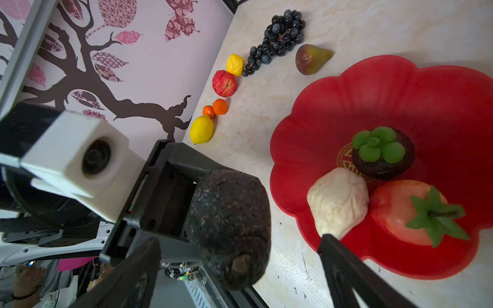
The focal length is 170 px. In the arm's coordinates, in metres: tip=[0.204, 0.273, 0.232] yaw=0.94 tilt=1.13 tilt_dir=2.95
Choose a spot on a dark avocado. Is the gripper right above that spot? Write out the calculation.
Dark avocado: pixel (230, 213)
Where the gripper would land: (241, 246)
Error right in the picture ≈ 0.005 m (measured in the arm's xy plane; from this camera angle, the point appears left of the landing spot)
Error up in the picture ≈ 0.015 m
Picture right, in the arm's axes = (cos(yaw), sin(yaw)) = (cos(0.94), sin(0.94)) = (0.590, 0.808)
Picture up, in the arm's axes = (-sin(yaw), cos(yaw)) = (-0.808, 0.590)
Move = error right · picture right + error up · picture up = 0.005 · (0.590, 0.808) + 0.015 · (-0.808, 0.590) = (-0.009, 0.013) m
New position = tip + move = (0.204, 0.273) + (-0.009, 0.013) = (0.195, 0.286) m
Length of the move = √((-0.009)² + 0.013²) = 0.016 m
Lined up (within 0.02 m)? 0.016 < 0.02, so yes
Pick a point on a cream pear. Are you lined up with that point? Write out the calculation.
Cream pear: pixel (337, 202)
Where the gripper would land: (241, 246)
Error right in the picture ≈ 0.017 m
Error up in the picture ≈ 0.045 m
Picture right, in the arm's axes = (cos(yaw), sin(yaw)) = (cos(0.94), sin(0.94)) = (0.590, 0.808)
Picture up, in the arm's axes = (-sin(yaw), cos(yaw)) = (-0.808, 0.590)
Move = error right · picture right + error up · picture up = 0.017 · (0.590, 0.808) + 0.045 · (-0.808, 0.590) = (-0.026, 0.040) m
New position = tip + move = (0.204, 0.273) + (-0.026, 0.040) = (0.178, 0.313) m
Length of the move = √((-0.026)² + 0.040²) = 0.048 m
Lined up (within 0.02 m)? 0.048 ≥ 0.02, so no
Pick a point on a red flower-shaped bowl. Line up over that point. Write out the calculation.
Red flower-shaped bowl: pixel (333, 112)
Where the gripper would land: (241, 246)
Error right in the picture ≈ 0.034 m
Error up in the picture ≈ 0.189 m
Picture right, in the arm's axes = (cos(yaw), sin(yaw)) = (cos(0.94), sin(0.94)) = (0.590, 0.808)
Picture up, in the arm's axes = (-sin(yaw), cos(yaw)) = (-0.808, 0.590)
Move = error right · picture right + error up · picture up = 0.034 · (0.590, 0.808) + 0.189 · (-0.808, 0.590) = (-0.133, 0.139) m
New position = tip + move = (0.204, 0.273) + (-0.133, 0.139) = (0.071, 0.412) m
Length of the move = √((-0.133)² + 0.139²) = 0.192 m
Lined up before the move (within 0.02 m)? 0.192 ≥ 0.02, so no
